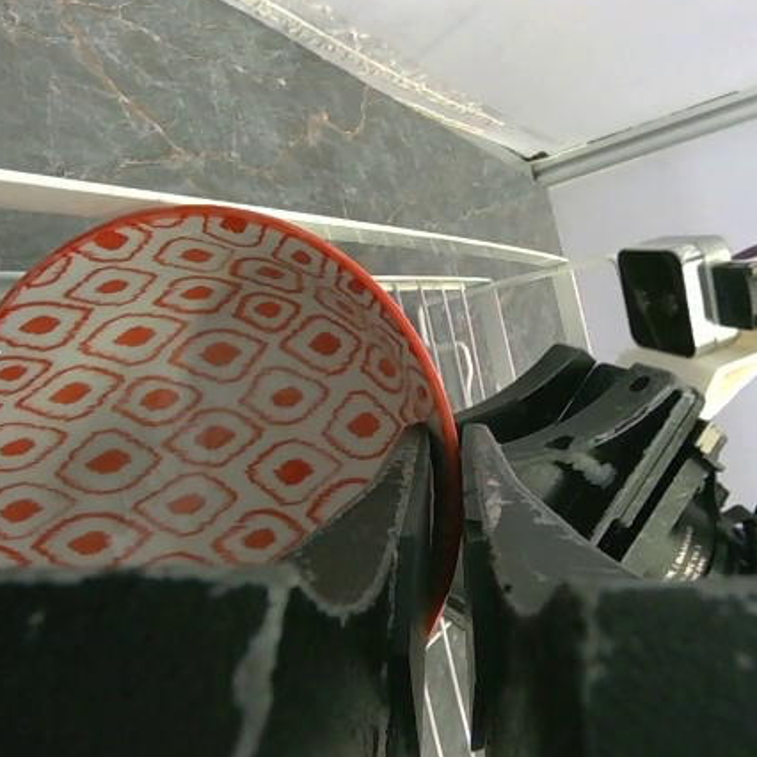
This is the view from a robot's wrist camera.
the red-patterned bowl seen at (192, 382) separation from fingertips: 7 centimetres
